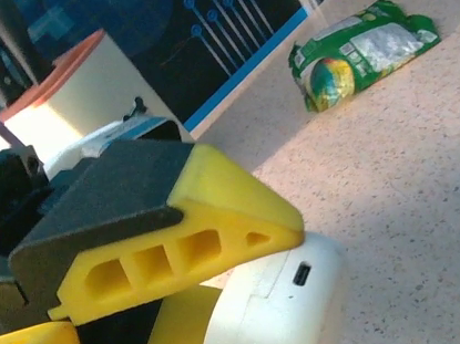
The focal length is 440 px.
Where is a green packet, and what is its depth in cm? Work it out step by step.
Position in the image: (370, 43)
Edges: (298, 83), (423, 17)
Size in pixels = sqrt((423 - 298)^2 + (83 - 17)^2) = 141 px
Real size ≈ 15.9 cm
Distance from the camera = focal length * real size / size in pixels = 440 * 15.9 / 141 = 49.6 cm
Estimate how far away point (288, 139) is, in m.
0.497
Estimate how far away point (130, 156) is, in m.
0.125
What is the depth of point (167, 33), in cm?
67.2
